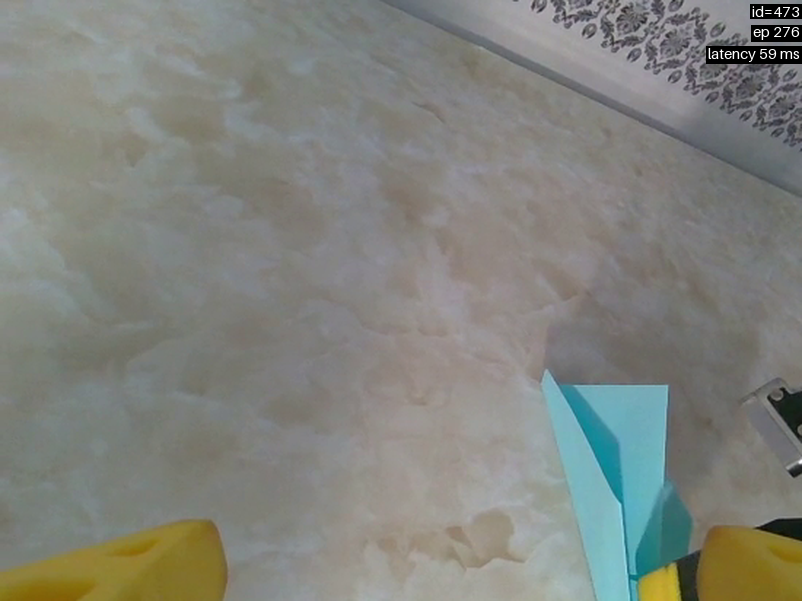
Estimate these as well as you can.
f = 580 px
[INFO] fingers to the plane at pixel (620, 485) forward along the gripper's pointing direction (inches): 6.4
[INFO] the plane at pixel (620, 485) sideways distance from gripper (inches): 3.2 to the right
